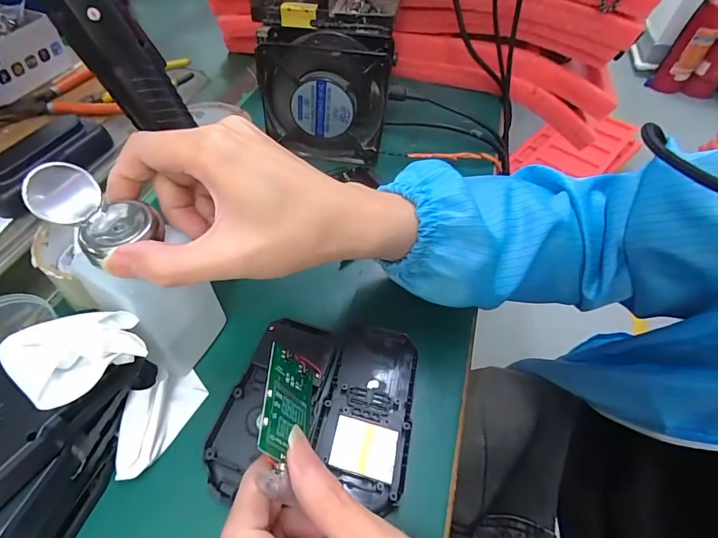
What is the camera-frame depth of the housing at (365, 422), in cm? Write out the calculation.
Edges: (389, 330), (366, 508)
Physical size parallel to the image plane ≈ 11.7 cm
Size in pixels = √((389 - 366)² + (508 - 330)²) = 179 px
Focal length ≈ 400 px
Distance from the camera = focal length × physical size / size in pixels = 400 × 11.7 / 179 = 26.1 cm
